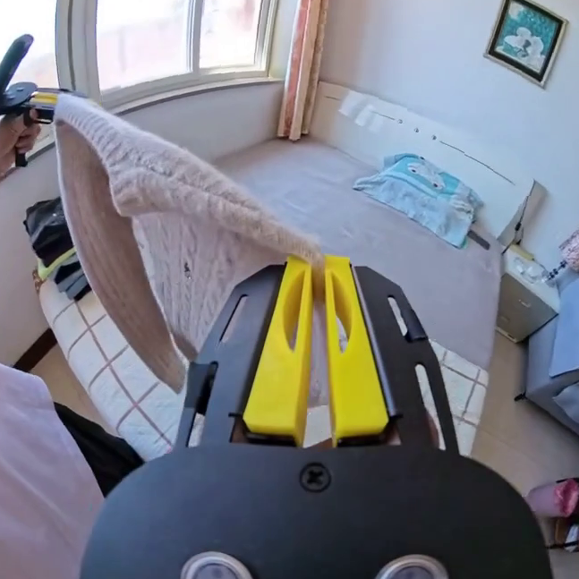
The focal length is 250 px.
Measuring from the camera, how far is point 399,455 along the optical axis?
1.77 inches

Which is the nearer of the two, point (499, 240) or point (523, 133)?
point (523, 133)

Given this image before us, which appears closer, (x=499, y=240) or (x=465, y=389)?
(x=465, y=389)

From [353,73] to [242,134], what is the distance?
0.97 meters

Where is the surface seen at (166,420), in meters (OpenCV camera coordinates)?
(-0.353, 0.359, 0.612)

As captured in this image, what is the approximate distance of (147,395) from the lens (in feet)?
2.12

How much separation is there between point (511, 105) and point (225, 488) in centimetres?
206.0

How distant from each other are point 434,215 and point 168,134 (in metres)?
1.58

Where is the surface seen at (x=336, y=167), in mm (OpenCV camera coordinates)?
(310, -841, 1596)

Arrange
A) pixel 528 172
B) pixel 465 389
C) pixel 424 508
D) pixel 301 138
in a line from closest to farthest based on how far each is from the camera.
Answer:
pixel 424 508, pixel 465 389, pixel 528 172, pixel 301 138

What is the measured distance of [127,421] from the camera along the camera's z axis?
0.60 m

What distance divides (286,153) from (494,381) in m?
2.16

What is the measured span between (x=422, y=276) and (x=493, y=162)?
110.3 centimetres

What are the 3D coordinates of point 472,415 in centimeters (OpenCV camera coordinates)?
(62.7, 44.7, 65.8)

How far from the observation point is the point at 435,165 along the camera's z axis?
145.8cm

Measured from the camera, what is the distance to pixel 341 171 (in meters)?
1.57

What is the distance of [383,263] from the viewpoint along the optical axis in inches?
42.12

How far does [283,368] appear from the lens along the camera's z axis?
7.4cm

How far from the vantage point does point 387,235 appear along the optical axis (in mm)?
1201

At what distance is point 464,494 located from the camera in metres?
0.04

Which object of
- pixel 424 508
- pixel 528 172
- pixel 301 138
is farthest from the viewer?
pixel 301 138

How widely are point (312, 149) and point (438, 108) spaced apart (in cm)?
97.8

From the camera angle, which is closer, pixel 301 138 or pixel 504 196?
pixel 504 196
